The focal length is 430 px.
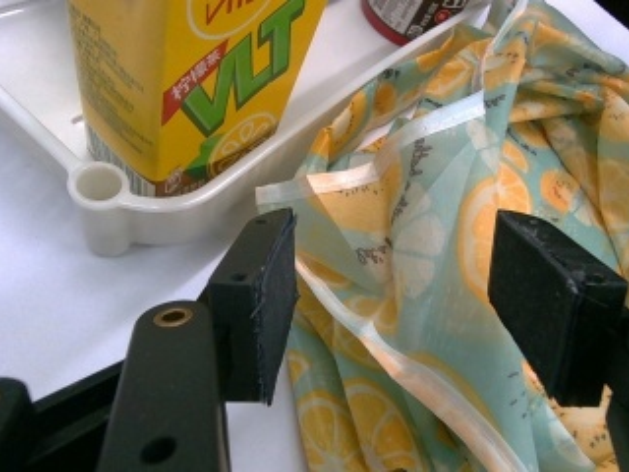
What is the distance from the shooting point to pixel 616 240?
0.836 feet

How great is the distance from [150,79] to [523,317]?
0.353 ft

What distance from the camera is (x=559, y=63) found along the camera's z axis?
0.255 meters

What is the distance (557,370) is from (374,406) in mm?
78

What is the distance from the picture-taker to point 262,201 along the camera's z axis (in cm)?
16.1

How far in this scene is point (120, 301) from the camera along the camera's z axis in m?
0.160

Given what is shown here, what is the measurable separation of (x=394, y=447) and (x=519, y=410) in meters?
0.048

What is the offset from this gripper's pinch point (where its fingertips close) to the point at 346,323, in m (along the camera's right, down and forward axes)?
(-0.010, 0.024, 0.016)

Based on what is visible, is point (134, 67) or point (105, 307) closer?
point (134, 67)

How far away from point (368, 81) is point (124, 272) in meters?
0.132

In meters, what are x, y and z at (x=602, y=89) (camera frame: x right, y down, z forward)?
(0.183, -0.093, 0.254)

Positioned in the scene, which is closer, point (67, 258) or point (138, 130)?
point (138, 130)

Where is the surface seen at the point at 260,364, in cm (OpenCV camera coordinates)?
(-0.9, 2.3, 7.7)

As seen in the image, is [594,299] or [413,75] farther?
[413,75]

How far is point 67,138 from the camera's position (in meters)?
0.180

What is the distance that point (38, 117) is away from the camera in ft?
0.592

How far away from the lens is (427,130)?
0.433 feet

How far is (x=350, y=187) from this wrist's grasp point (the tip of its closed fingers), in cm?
4.3

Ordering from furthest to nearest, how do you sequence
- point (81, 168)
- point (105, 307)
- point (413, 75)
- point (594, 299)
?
point (413, 75) > point (105, 307) > point (81, 168) > point (594, 299)

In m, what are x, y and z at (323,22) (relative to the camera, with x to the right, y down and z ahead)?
(0.006, -0.134, 0.267)

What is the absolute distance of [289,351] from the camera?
0.528 ft

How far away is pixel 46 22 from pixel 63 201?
9.3cm

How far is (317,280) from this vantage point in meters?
0.149

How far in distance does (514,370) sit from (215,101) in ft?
0.391

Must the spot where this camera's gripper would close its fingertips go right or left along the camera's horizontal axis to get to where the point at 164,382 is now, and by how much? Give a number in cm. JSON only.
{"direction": "left", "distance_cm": 4.0}

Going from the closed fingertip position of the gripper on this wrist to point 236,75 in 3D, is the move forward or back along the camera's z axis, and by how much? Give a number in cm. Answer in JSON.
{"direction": "forward", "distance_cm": 2.9}

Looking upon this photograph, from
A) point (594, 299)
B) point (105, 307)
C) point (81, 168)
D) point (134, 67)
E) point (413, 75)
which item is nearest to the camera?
point (594, 299)
